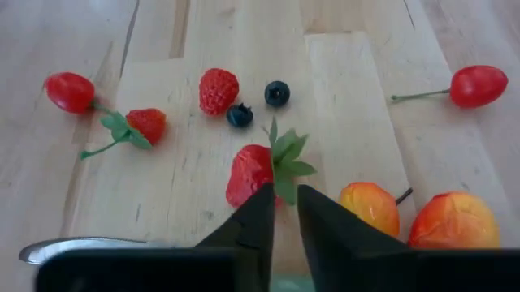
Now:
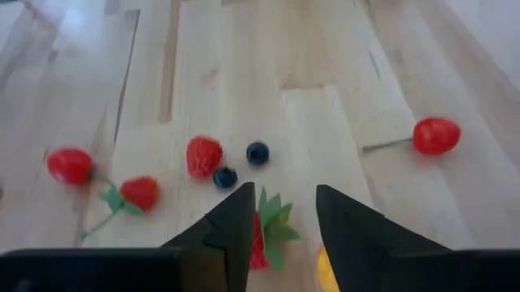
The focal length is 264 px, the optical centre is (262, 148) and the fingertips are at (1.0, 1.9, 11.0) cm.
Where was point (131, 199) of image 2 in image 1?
[138, 128]
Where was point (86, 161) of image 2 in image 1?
[89, 90]
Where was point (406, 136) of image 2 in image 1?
[441, 88]
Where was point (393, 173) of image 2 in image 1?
[425, 125]
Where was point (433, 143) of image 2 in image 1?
[474, 93]
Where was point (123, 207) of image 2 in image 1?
[129, 136]
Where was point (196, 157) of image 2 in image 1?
[210, 90]
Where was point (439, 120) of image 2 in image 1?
[483, 68]
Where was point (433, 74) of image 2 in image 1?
[475, 26]
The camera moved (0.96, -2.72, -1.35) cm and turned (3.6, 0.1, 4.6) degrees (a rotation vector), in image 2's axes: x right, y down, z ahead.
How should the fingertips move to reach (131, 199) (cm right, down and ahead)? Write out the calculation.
Same point in image 1: (138, 128)
Lens distortion: small
With the camera's turn undone = (138, 128) rotated by (-3.6, -0.1, -4.6) degrees = (137, 155)
Disparity in y = 155 − 199 = -44 px
Pixels from centre = 155 − 148 = 7 px
Depth = (focal length × move down − pixels from centre × move ahead) ÷ disparity = (264 × (-2.72) − 7 × (-1.35)) ÷ (-44) = (-718.08 − (-9.45)) ÷ (-44) = -708.63 ÷ (-44) = 16.1 cm
Right of the camera = (x − centre x) × depth ÷ focal length = (131 − 262) × 16.1 ÷ 264 = -8.0 cm
Down from the camera = (y − centre y) × depth ÷ focal length = (199 − 148) × 16.1 ÷ 264 = 3.1 cm
From the fingertips = (right, down, depth) − fingertips = (-8.0, 3.1, 16.1) − (1.0, 1.9, 11.0) = (-9.0, 1.2, 5.1) cm
Between the fingers? no
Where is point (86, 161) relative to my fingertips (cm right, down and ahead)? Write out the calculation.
Same point in image 1: (89, 90)
Lens distortion: small
With the camera's turn undone = (89, 90) rotated by (-3.6, -0.1, -4.6) degrees = (87, 121)
Disparity in y = 121 − 161 = -40 px
Pixels from centre = 121 − 148 = -27 px
Depth = (focal length × move down − pixels from centre × move ahead) ÷ disparity = (264 × (-2.72) − (-27) × (-1.35)) ÷ (-40) = (-718.08 − 36.45) ÷ (-40) = -754.53 ÷ (-40) = 18.9 cm
Right of the camera = (x − centre x) × depth ÷ focal length = (86 − 262) × 18.9 ÷ 264 = -12.6 cm
Down from the camera = (y − centre y) × depth ÷ focal length = (161 − 148) × 18.9 ÷ 264 = 0.9 cm
From the fingertips = (right, down, depth) − fingertips = (-12.6, 0.9, 18.9) − (1.0, 1.9, 11.0) = (-13.6, -1.0, 7.9) cm
Between the fingers? no
